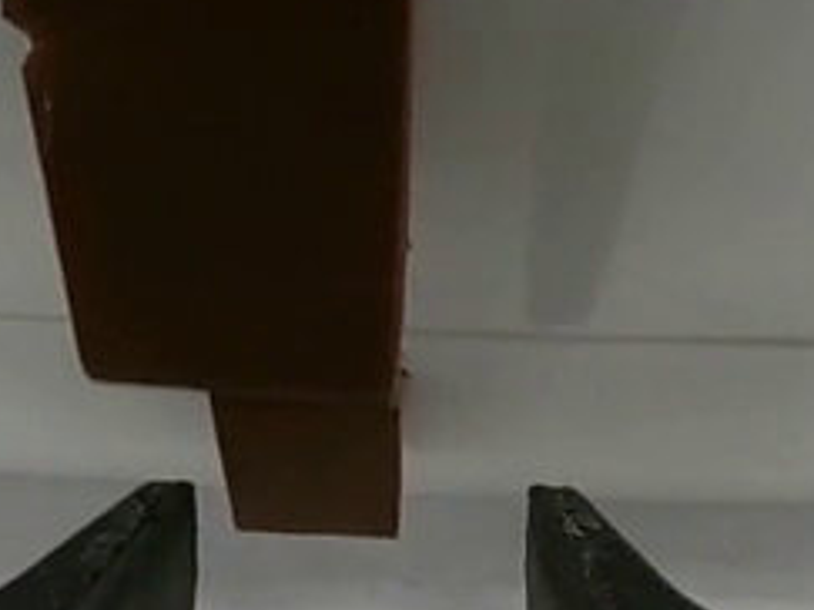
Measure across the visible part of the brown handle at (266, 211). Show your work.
Physical size ~ 2.0 cm
Edge pixels: (47, 205), (405, 215)
Size in the image = sqrt((405 - 47)**2 + (215 - 205)**2) = 358 px
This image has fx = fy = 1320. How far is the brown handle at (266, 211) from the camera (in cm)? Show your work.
Depth = focal length * physical size / size in the image = 1320 * 2.0 / 358 = 7.4 cm
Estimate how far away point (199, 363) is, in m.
0.081
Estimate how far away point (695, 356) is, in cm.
12.9
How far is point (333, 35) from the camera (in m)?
0.065
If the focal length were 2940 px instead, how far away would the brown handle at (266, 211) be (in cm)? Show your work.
Depth = focal length * physical size / size in the image = 2940 * 2.0 / 358 = 16.4 cm
